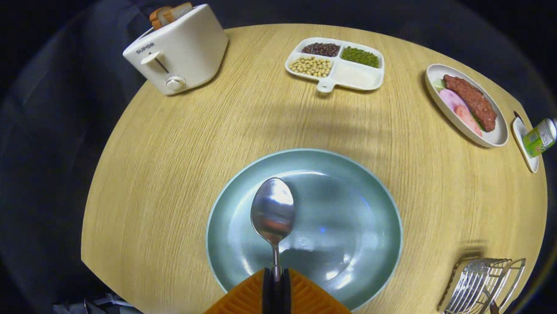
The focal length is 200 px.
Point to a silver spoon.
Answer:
(273, 211)

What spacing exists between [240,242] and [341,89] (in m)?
0.292

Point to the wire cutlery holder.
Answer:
(483, 291)

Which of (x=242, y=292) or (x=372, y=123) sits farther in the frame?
(x=372, y=123)

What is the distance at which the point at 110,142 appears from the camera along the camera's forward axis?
0.350 metres

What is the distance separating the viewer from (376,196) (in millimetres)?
192

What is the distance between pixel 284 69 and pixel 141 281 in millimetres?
484

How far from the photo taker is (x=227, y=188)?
0.209 metres

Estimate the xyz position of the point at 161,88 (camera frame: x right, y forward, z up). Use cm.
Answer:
(-21.7, 31.6, 16.1)

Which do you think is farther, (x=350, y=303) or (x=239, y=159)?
(x=239, y=159)

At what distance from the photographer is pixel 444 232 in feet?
0.564

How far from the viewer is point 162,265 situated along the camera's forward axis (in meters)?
0.209

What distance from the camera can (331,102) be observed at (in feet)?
0.940

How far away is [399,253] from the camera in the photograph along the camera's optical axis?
0.150 metres

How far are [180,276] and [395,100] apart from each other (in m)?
0.437

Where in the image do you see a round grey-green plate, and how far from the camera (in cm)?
[364,207], 20.0 cm

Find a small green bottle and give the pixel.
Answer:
[541,137]

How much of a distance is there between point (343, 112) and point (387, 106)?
2.92 inches

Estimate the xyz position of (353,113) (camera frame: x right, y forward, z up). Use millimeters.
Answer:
(107, 271, 75)

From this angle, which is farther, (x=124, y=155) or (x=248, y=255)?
(x=124, y=155)

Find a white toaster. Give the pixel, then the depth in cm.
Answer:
(179, 50), 24.6 cm

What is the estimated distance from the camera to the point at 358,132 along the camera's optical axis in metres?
0.256
